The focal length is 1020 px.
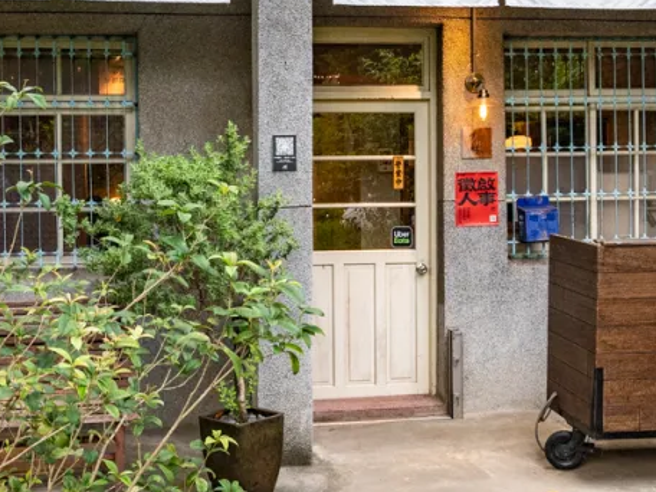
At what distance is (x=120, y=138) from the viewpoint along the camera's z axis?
25.4ft

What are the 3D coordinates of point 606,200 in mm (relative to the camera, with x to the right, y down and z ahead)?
(2310, -380, 8601)

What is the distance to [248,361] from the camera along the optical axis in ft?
12.3

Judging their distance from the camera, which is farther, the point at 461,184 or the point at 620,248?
the point at 461,184

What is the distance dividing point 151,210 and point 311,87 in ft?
5.43

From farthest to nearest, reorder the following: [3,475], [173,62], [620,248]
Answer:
[173,62]
[620,248]
[3,475]

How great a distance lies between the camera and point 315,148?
8.26 m

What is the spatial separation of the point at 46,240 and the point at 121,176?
0.75 metres

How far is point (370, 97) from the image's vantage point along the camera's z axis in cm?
822

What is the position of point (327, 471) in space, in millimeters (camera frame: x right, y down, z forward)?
(-9, 1475, 6764)

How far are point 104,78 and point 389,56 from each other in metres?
2.29

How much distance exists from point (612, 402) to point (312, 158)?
2.76 meters

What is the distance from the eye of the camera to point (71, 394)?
11.1 feet

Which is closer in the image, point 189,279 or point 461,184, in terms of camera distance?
point 189,279

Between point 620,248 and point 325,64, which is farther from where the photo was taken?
point 325,64

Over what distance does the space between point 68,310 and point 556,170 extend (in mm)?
5926

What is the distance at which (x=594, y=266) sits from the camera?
637cm

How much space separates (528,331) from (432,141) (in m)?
1.72

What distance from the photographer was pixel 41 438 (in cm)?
329

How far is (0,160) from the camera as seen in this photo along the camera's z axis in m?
3.60

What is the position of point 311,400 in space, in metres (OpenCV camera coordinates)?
(-0.12, 1.06, 7.07)

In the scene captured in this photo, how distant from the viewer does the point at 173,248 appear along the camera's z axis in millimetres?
3421

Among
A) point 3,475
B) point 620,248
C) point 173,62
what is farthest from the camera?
point 173,62
